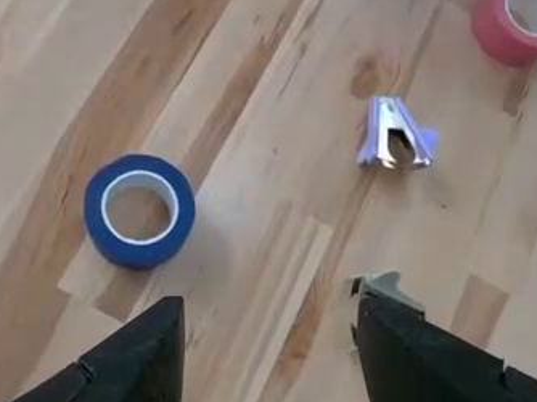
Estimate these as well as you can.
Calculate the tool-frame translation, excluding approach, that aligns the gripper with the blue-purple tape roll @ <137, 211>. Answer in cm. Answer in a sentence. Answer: The in-plane displacement from the gripper axis to the blue-purple tape roll @ <137, 211> amounts to 6.2 centimetres left and 3.6 centimetres down.
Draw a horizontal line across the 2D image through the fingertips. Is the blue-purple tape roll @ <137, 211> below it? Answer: No.
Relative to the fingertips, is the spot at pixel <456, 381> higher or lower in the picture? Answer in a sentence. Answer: In the picture, the spot at pixel <456, 381> appears lower than the fingertips.
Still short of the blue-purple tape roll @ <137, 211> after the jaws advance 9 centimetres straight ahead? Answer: Yes.
